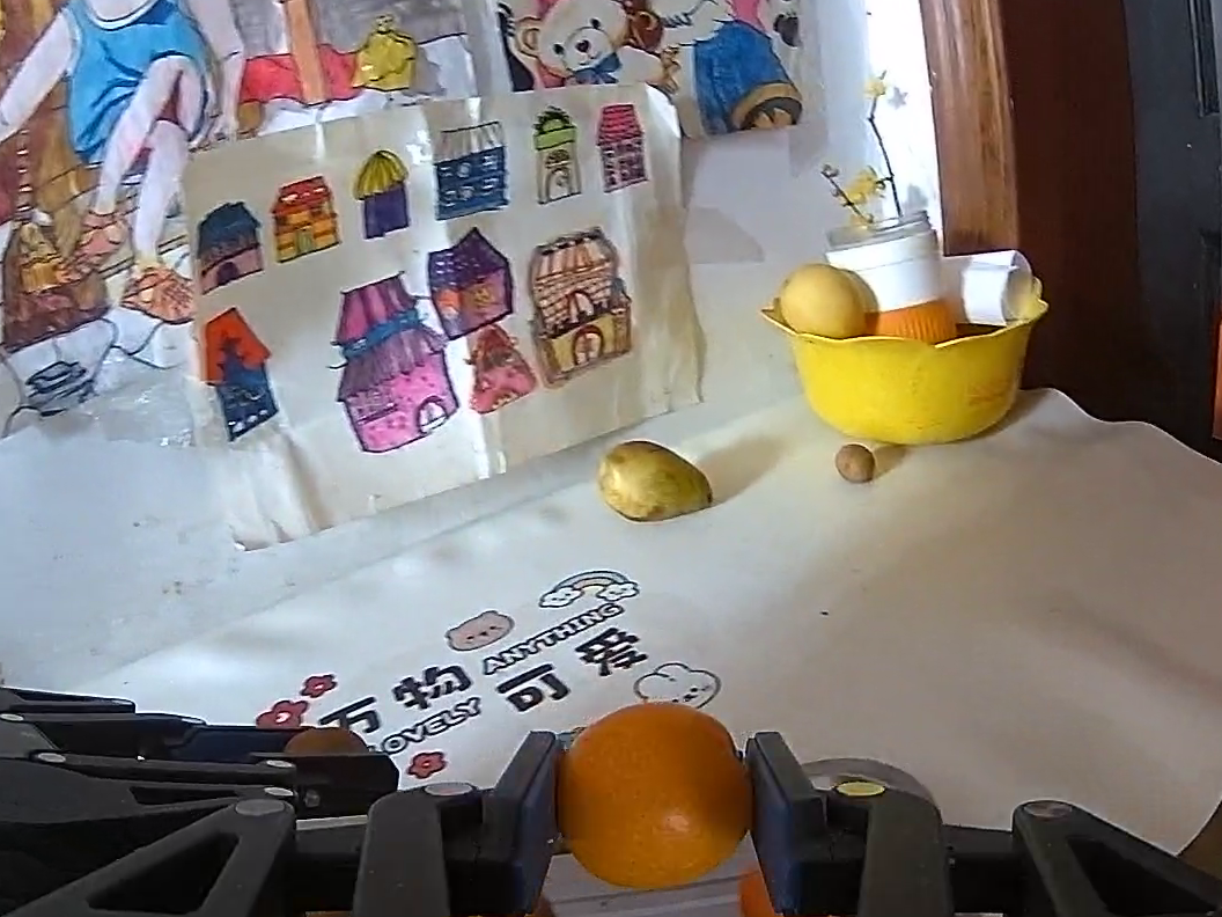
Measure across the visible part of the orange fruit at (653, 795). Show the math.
Physical span ≈ 2.9 cm
Edges: (653, 703), (653, 887)
Apparent span = 887 − 703 = 184 px
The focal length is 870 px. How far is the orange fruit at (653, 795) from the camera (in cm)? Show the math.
Distance from the camera = focal length × physical span ÷ apparent span = 870 × 2.9 ÷ 184 = 13.7 cm
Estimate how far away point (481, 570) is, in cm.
55.8
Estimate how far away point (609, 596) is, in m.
0.511
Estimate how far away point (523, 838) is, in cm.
10.0
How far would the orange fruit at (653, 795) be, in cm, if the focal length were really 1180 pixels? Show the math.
Distance from the camera = focal length × physical span ÷ apparent span = 1180 × 2.9 ÷ 184 = 18.6 cm
